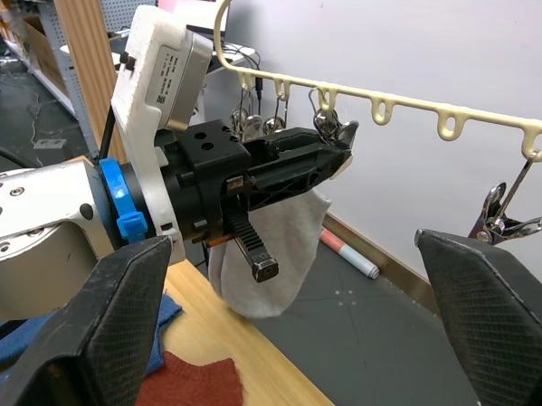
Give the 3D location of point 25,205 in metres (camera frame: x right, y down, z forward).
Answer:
(-0.100, 0.001, 0.141)

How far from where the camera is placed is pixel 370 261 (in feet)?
4.09

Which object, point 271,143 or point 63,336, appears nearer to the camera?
point 63,336

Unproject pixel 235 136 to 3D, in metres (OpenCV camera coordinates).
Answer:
(-0.018, -0.035, 0.183)

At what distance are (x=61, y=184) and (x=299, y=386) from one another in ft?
0.88

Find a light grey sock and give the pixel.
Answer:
(282, 262)

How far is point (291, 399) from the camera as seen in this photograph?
309 millimetres

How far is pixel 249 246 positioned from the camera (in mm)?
165

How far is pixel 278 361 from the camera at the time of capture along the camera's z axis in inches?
13.14

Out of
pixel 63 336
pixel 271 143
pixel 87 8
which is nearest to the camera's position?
pixel 63 336

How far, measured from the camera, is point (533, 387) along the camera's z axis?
6.3 cm

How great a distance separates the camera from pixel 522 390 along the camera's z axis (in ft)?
0.21

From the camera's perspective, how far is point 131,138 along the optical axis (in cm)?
14.5

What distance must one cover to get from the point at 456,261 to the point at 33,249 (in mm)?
145

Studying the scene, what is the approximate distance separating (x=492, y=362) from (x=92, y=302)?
81mm

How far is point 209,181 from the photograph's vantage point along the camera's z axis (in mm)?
168

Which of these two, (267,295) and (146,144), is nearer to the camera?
(146,144)

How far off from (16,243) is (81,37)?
0.37m
